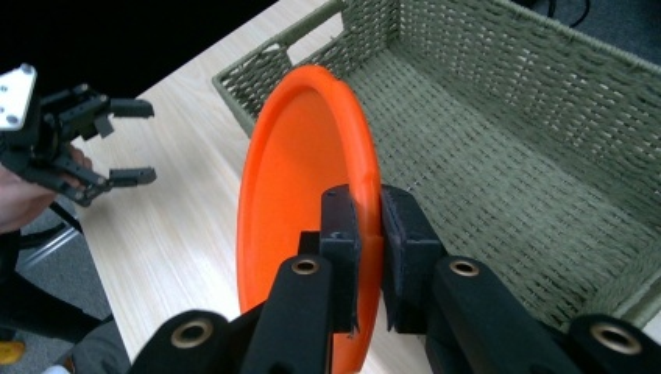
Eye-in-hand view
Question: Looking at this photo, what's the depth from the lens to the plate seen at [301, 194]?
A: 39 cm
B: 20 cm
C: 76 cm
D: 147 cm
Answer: B

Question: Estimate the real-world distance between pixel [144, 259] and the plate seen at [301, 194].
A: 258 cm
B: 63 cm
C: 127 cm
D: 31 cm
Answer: D

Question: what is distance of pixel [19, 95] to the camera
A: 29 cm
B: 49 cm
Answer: A

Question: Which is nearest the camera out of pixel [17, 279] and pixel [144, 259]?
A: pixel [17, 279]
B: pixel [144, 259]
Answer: B

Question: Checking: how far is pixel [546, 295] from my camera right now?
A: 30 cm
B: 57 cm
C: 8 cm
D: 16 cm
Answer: A

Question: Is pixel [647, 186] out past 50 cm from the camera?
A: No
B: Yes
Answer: A

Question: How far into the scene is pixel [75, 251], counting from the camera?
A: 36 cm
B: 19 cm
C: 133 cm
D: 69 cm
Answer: C

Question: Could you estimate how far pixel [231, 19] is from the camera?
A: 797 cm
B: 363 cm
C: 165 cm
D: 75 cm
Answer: D

